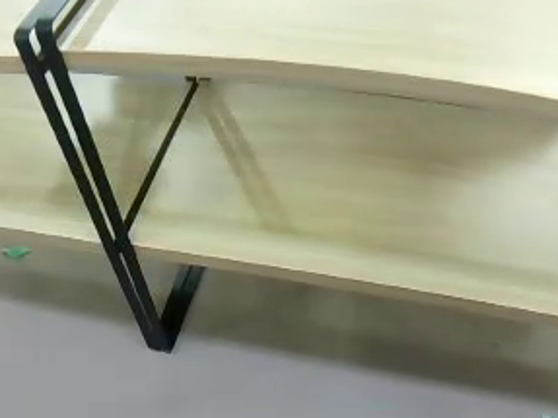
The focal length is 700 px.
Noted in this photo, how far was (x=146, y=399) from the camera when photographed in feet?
2.001

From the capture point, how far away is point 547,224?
19.89 inches

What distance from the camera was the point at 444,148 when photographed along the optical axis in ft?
1.849

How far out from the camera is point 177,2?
1.316 ft

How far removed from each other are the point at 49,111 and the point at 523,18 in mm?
285

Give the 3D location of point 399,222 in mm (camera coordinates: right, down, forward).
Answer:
(89, 9, 515)

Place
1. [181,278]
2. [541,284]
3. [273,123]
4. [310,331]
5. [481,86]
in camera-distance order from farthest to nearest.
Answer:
1. [181,278]
2. [310,331]
3. [273,123]
4. [541,284]
5. [481,86]

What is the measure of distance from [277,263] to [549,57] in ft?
0.785

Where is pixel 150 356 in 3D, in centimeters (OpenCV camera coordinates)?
(-12.0, 13.8, 63.8)

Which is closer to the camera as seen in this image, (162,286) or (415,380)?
(415,380)

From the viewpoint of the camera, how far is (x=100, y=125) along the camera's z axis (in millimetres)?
617

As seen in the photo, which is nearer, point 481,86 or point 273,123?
point 481,86

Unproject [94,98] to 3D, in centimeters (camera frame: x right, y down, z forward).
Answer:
(-17.3, -10.9, 64.8)

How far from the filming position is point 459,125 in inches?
22.87

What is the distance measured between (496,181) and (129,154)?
0.996 ft

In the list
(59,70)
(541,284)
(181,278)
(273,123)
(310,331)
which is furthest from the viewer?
(181,278)

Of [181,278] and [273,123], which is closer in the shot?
[273,123]

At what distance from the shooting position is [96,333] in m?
0.659

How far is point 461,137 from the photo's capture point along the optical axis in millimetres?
572

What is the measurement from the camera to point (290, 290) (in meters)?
0.674

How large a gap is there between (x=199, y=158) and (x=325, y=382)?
225 mm

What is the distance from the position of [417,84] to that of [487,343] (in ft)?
1.155

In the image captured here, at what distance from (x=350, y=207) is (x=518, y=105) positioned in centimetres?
20.8
